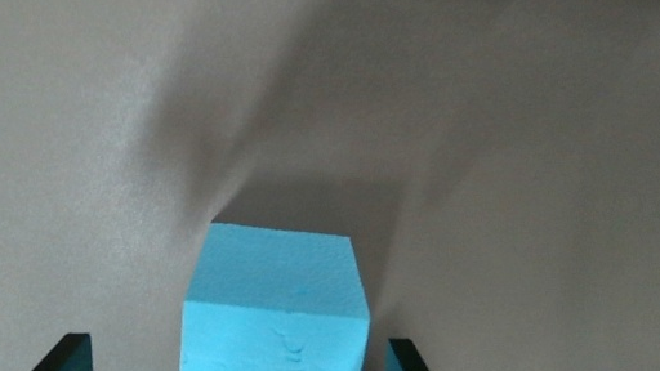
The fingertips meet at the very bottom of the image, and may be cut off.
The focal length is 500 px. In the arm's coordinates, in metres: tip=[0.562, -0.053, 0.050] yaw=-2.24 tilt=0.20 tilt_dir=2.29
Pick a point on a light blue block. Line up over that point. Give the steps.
Light blue block: at (276, 317)
Going straight down, the gripper lands at: (239, 364)
Gap right in the image ≈ 0.013 m
Gap up in the image ≈ 0.022 m
Image right, in the arm's axes = (cos(yaw), sin(yaw)) = (cos(-2.24), sin(-2.24)) = (-0.620, -0.784)
Image up, in the arm's axes = (-sin(yaw), cos(yaw)) = (0.784, -0.620)
Move = gap right · image right + gap up · image up = 0.013 · (-0.620, -0.784) + 0.022 · (0.784, -0.620) = (0.009, -0.024) m
Target = tip + move = (0.562, -0.053) + (0.009, -0.024) = (0.571, -0.077) m
Length of the move = √(0.009² + (-0.024)²) = 0.026 m
Lined up before moving (within 0.02 m)? 0.026 ≥ 0.02, so no
